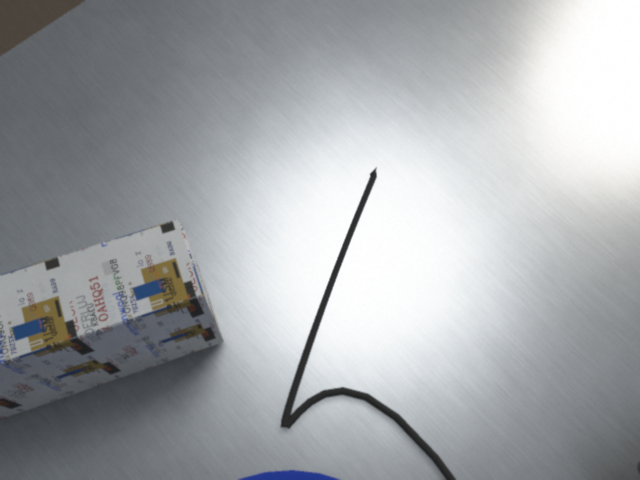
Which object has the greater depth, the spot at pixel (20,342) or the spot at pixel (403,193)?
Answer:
spot at pixel (403,193)
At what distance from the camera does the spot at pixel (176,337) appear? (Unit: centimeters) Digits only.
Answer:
35.3
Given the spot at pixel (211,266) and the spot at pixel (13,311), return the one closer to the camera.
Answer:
spot at pixel (13,311)
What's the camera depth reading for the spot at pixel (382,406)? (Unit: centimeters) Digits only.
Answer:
38.4
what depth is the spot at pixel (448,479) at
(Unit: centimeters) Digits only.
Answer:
37.2
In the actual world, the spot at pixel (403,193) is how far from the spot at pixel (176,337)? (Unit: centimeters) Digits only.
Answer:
17.1
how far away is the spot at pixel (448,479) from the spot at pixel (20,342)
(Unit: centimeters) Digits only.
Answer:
23.0
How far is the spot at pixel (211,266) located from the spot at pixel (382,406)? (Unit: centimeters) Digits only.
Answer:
13.0
